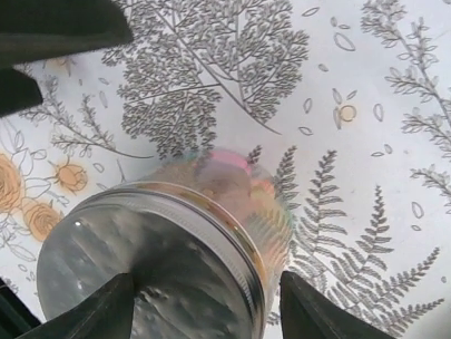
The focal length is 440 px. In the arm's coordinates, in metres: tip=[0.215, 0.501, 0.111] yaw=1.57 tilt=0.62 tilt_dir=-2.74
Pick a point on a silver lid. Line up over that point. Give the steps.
Silver lid: at (197, 325)
Spot straight below the gripper: (207, 283)
Error right in the picture ≈ -0.001 m
Error up in the picture ≈ -0.012 m
Picture right, in the arm's axes = (cos(yaw), sin(yaw)) = (cos(1.57), sin(1.57)) = (0.001, 1.000)
Picture up, in the arm's axes = (-sin(yaw), cos(yaw)) = (-1.000, 0.001)
Move = error right · picture right + error up · picture up = -0.001 · (0.001, 1.000) + (-0.012) · (-1.000, 0.001) = (0.012, -0.001) m
New position = tip + move = (0.215, 0.501) + (0.012, -0.001) = (0.227, 0.500) m
Length of the move = √(0.012² + (-0.001)²) = 0.012 m
Lined up before the move (within 0.02 m)? 0.012 < 0.02, so yes
